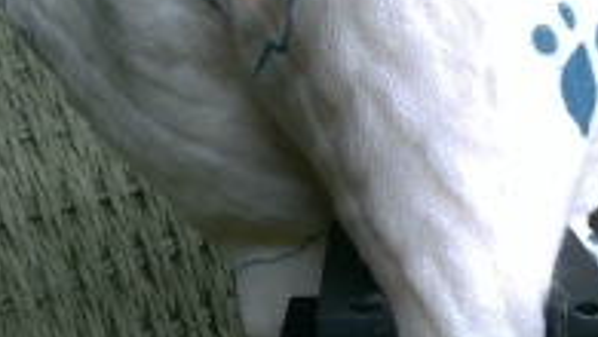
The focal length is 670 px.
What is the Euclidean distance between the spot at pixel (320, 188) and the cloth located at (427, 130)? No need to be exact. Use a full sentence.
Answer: The actual distance between the spot at pixel (320, 188) and the cloth located at (427, 130) is close to 1 inch.
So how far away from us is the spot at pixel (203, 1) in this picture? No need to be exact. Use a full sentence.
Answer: Seen from the camera, the spot at pixel (203, 1) lies at a depth of 4 inches.
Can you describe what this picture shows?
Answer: A close-up of white cloth with dark blue markings bunched up beside a woven wicker-like surface, with black gripper parts at the bottom edge.
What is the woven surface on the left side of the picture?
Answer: A greenish-brown wicker-like weave
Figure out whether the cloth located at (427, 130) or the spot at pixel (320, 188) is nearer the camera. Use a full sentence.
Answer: Of the spot at pixel (320, 188) and the cloth located at (427, 130), the camera is closer to the cloth located at (427, 130).
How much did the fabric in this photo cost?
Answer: The photo doesn't show what it cost, so I can't tell.
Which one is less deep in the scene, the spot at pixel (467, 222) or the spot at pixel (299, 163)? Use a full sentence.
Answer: Of the spot at pixel (467, 222) and the spot at pixel (299, 163), nearest the camera position is the spot at pixel (467, 222).
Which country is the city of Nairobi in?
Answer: Kenya
